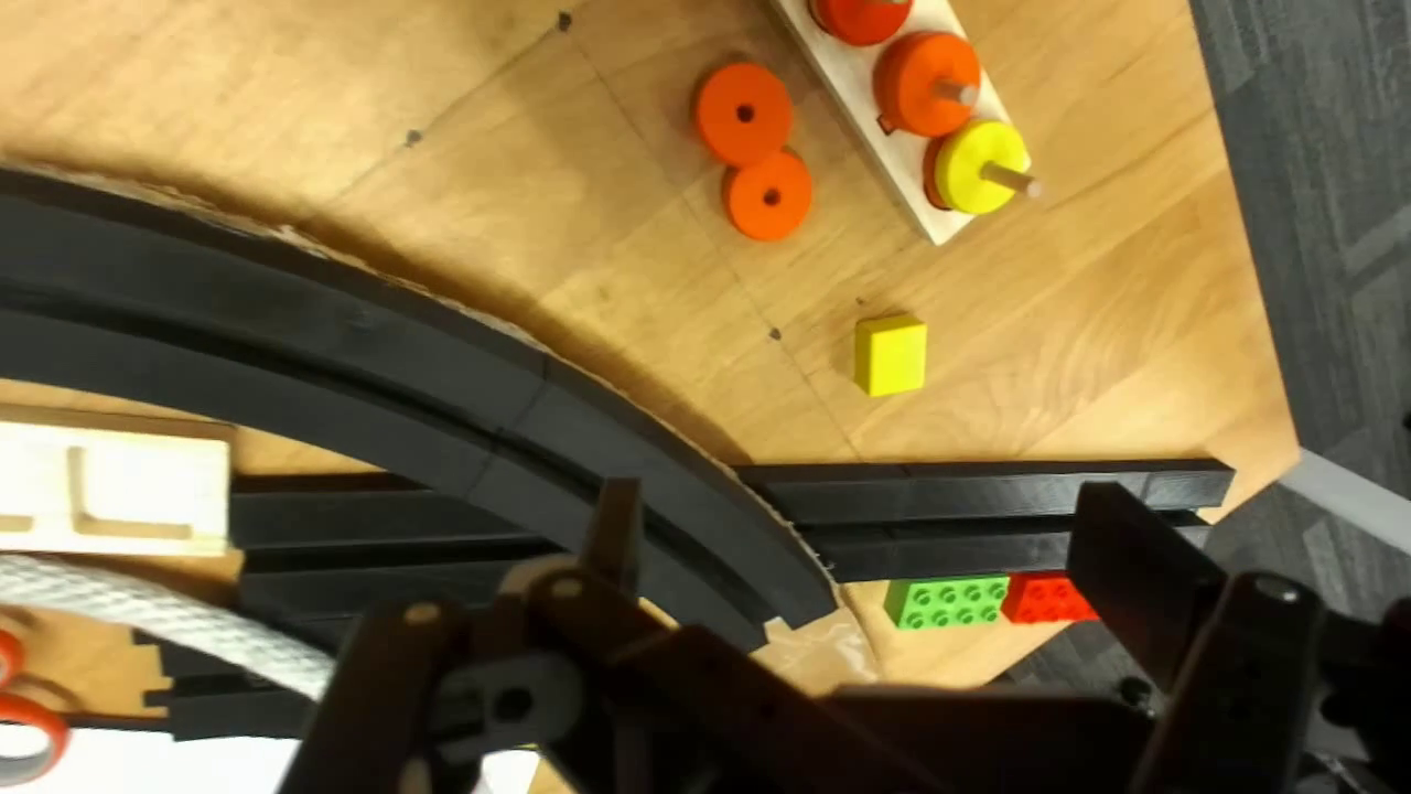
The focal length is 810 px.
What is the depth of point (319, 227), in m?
0.29
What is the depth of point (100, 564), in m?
0.33
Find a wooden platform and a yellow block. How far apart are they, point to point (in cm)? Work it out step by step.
Wooden platform: at (907, 165), depth ≈ 33.3 cm
Yellow block: at (892, 355), depth ≈ 37.0 cm
Offset across the image ≈ 7.6 cm
Depth offset = 37.0 - 33.3 = 3.7 cm
Straight-line distance = √(offset across the image² + depth offset²) = √(7.6² + 3.7²) = 8.5 cm
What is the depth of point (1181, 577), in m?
0.13
